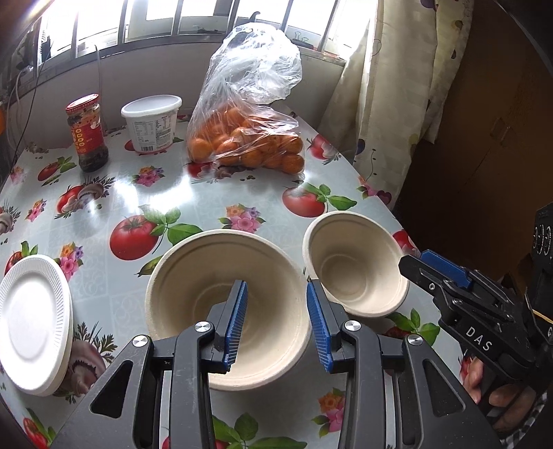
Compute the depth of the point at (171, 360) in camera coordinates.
6.3 centimetres
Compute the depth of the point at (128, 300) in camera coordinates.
17.3 centimetres
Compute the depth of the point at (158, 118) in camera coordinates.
28.0 centimetres
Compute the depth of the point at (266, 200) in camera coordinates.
30.7 centimetres
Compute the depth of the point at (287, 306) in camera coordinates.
18.0 centimetres
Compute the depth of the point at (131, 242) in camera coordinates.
21.4 centimetres
